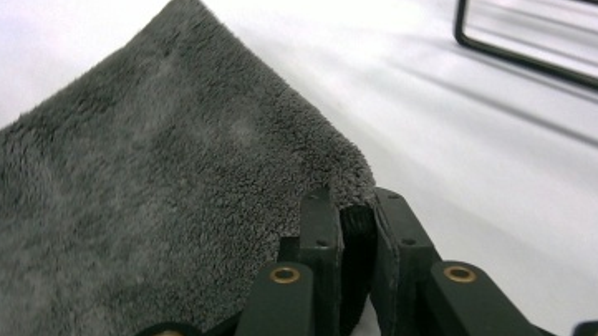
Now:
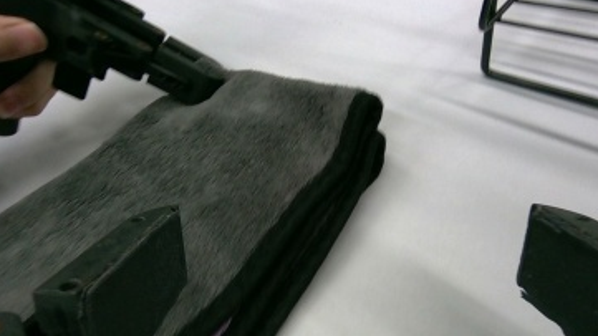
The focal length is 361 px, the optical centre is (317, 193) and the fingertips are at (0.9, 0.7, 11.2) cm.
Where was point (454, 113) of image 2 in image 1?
[423, 90]
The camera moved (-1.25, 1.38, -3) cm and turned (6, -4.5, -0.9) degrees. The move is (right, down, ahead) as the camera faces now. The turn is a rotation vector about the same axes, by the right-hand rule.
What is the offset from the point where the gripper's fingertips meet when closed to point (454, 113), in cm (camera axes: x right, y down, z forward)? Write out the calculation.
In image 1: (423, 90)
Lens distortion: small
Without the rotation = (423, 90) rotated by (-6, 4.5, 0.9) degrees = (453, 130)
Disparity in y = 130 - 113 = 17 px
Pixels from centre = 130 - 193 = -63 px
Depth = (focal length * move down - pixels from centre * move ahead) / disparity = (361 * 1.38 - (-63) * (-3)) / 17 = (498.18 - 189) / 17 = 309.18 / 17 = 18.2 cm
Right of the camera = (x - centre x) * depth / focal length = (454 - 317) * 18.2 / 361 = 6.9 cm
Down from the camera = (y - centre y) * depth / focal length = (113 - 193) * 18.2 / 361 = -4.0 cm
From the fingertips = (right, down, depth) - fingertips = (6.9, -4.0, 18.2) - (0.9, 0.7, 11.2) = (6.0, -4.7, 7.0) cm
Between the fingers? no
